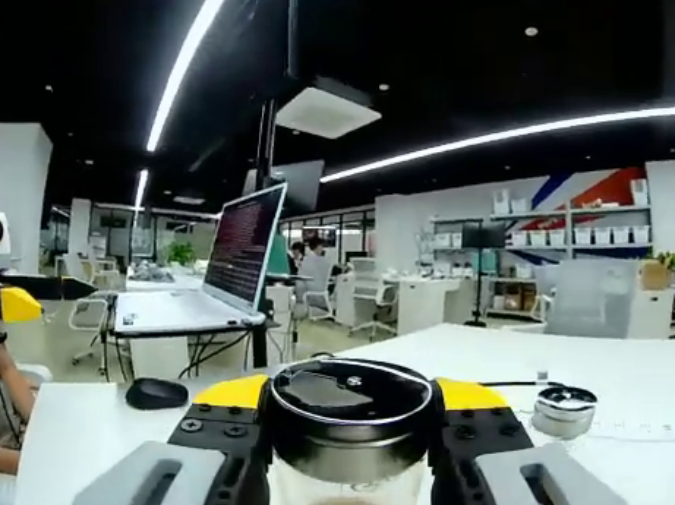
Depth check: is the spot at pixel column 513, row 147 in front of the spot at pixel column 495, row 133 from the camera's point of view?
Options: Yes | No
No
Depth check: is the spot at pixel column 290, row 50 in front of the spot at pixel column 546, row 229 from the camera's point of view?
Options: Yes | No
Yes
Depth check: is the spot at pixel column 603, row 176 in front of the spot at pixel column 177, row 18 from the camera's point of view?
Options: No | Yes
No
